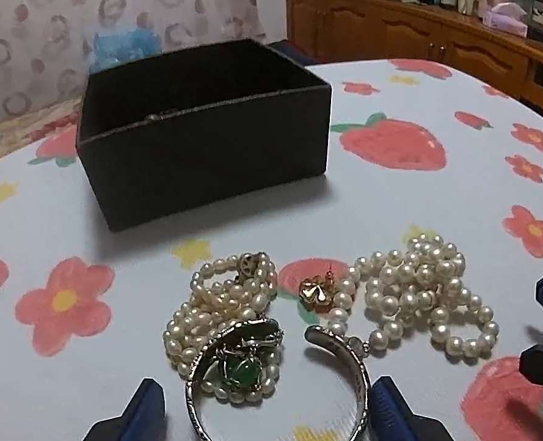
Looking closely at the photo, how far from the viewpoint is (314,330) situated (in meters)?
0.133

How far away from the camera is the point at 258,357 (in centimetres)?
12.8

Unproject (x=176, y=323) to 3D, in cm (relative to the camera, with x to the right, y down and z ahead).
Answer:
(-3.8, 4.0, 14.2)

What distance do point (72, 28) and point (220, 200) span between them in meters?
1.994

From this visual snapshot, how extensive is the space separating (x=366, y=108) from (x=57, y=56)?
1956 millimetres

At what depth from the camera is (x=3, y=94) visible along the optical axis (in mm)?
1548

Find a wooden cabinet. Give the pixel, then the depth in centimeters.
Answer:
(419, 38), 134.7 centimeters

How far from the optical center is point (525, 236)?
18.4 centimetres

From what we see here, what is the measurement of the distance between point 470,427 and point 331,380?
5.7cm

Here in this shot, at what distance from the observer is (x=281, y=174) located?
21.1 centimetres

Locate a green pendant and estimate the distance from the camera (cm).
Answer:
(244, 371), 12.0 cm

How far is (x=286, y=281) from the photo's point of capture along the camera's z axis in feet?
0.533

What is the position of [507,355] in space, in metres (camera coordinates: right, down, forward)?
(0.101, 0.052, 0.129)

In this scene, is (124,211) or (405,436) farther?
(124,211)

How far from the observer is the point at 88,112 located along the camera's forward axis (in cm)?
20.3

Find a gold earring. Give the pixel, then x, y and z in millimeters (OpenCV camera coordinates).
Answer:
(317,291), at (19, 29, 153)

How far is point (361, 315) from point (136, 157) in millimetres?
124

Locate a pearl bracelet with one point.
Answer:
(220,301)

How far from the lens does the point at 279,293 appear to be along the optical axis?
158 mm

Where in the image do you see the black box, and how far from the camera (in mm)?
[206, 129], 175 mm

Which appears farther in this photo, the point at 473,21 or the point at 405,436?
the point at 473,21

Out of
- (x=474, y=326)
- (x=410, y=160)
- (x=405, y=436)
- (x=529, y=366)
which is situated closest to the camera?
(x=405, y=436)
